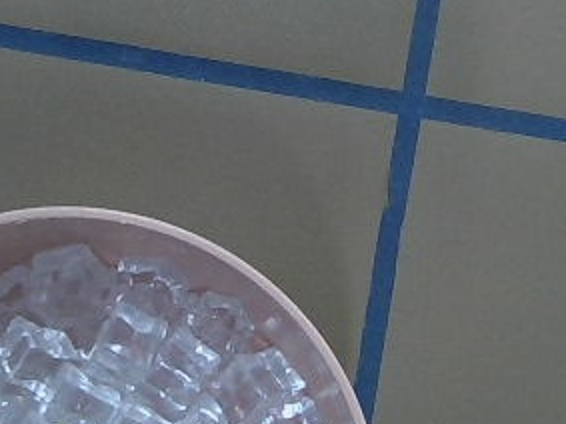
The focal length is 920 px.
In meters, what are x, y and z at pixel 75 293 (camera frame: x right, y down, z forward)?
(-0.077, 0.030, 0.339)

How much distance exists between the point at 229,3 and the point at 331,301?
0.135 meters

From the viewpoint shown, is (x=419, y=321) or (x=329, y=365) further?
(x=419, y=321)

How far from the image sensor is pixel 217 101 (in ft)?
1.287

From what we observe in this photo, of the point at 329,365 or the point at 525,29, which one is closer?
the point at 329,365

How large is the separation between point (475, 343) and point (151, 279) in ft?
0.485

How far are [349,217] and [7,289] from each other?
0.145m

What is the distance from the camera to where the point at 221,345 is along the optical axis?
1.125 feet

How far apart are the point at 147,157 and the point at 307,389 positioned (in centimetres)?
12.1

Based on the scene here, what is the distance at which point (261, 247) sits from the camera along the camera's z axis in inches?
15.52

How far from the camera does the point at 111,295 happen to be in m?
0.341

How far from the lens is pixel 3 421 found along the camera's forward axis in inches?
13.12

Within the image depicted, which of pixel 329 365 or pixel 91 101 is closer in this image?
pixel 329 365

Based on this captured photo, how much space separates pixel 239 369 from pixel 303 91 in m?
0.125

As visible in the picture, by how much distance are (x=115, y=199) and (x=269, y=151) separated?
2.70 inches

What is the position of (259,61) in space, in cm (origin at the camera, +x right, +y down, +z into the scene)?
(-1.0, -6.5, 39.4)

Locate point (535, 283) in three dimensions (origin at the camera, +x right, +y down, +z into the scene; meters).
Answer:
(0.108, 0.031, 0.405)

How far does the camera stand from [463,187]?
1.320ft

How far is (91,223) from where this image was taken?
0.976 feet

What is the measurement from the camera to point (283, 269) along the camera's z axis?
39.6 centimetres

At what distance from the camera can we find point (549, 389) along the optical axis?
1.331 ft
